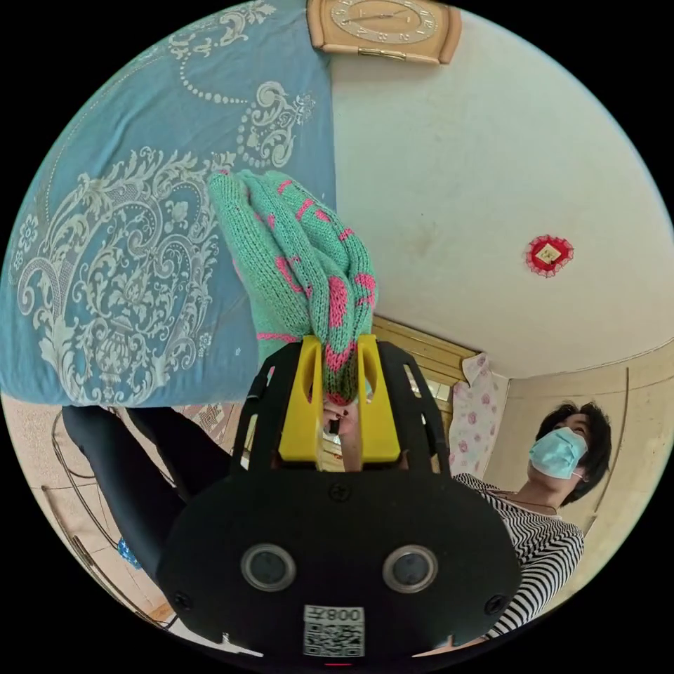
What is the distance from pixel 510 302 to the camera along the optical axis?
1036 mm

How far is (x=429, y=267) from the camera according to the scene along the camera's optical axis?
44.40 inches

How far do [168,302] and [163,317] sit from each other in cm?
3.8

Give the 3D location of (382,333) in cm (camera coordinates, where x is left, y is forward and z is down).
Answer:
(-45.7, 208.0, -9.4)

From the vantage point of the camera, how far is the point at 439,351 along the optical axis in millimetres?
2027

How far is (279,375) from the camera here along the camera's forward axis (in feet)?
0.292

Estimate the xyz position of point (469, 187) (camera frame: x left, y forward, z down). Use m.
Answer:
(-0.525, 0.542, -0.625)

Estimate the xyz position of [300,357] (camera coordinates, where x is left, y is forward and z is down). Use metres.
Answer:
(0.020, 0.100, 0.008)

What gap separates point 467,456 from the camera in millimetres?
1695

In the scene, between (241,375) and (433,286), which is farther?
(433,286)

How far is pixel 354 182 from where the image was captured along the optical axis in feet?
2.414

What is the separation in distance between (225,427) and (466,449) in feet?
8.680

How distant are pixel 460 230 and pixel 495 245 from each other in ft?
0.660

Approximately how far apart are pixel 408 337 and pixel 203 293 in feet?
6.511

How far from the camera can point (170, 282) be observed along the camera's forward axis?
0.332m

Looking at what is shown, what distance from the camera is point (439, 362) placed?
79.18 inches

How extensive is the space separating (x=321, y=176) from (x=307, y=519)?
1.077 meters

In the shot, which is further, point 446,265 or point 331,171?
point 446,265

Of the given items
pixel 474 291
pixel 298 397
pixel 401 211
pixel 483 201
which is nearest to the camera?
pixel 298 397

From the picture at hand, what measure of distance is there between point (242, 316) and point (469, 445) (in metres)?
2.423

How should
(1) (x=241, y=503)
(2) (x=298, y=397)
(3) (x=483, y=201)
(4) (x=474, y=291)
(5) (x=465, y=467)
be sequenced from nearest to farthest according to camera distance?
1. (1) (x=241, y=503)
2. (2) (x=298, y=397)
3. (3) (x=483, y=201)
4. (4) (x=474, y=291)
5. (5) (x=465, y=467)

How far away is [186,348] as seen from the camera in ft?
1.431
